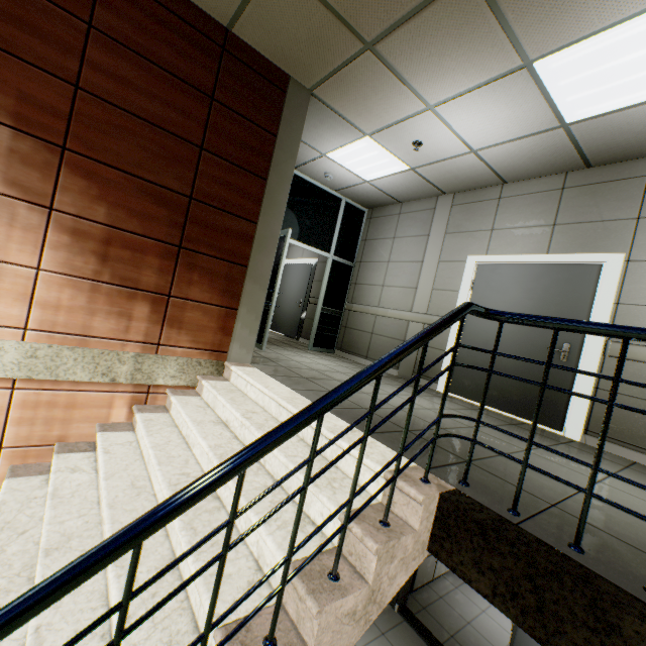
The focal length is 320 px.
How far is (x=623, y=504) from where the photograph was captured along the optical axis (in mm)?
2041

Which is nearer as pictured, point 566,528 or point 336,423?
point 566,528

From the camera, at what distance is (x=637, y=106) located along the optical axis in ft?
9.87

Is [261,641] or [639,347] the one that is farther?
[639,347]

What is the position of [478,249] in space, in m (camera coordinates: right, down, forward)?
(2.42, -1.14, 5.02)

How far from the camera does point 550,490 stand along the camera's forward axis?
2.00m

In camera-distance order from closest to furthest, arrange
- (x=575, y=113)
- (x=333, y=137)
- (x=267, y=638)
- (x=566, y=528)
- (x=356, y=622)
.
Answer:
(x=267, y=638)
(x=356, y=622)
(x=566, y=528)
(x=575, y=113)
(x=333, y=137)

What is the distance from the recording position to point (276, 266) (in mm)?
5266

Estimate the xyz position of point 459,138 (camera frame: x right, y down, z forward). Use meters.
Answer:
(1.72, -2.32, 4.06)

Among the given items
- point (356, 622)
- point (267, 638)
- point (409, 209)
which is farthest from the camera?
point (409, 209)

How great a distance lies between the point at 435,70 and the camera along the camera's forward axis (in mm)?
3107

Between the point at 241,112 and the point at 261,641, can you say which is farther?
the point at 241,112

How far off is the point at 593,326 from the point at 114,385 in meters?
3.63

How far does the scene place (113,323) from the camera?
9.82 feet

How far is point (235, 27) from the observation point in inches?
124

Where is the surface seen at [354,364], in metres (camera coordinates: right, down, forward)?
(0.60, 0.78, 6.05)

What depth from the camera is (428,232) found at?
5.80 metres

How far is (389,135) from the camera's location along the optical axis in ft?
14.1

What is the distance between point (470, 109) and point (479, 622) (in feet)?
24.3

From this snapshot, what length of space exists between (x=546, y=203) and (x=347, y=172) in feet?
9.99

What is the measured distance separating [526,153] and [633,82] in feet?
4.18

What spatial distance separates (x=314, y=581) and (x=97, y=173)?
11.0 ft

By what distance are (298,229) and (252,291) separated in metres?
2.92
